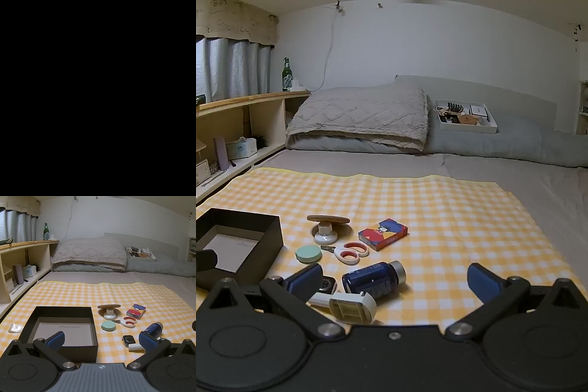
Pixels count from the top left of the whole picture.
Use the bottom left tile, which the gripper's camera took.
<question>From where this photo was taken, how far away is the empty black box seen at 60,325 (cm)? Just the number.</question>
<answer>37.5</answer>
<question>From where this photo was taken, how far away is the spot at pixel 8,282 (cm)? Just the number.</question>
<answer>53.8</answer>
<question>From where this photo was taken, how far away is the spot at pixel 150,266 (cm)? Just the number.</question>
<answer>112.9</answer>
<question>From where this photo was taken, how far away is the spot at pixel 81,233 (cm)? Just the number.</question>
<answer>125.1</answer>
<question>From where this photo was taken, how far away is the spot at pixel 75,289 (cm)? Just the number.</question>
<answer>68.6</answer>
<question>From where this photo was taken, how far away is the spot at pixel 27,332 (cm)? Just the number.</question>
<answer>26.6</answer>
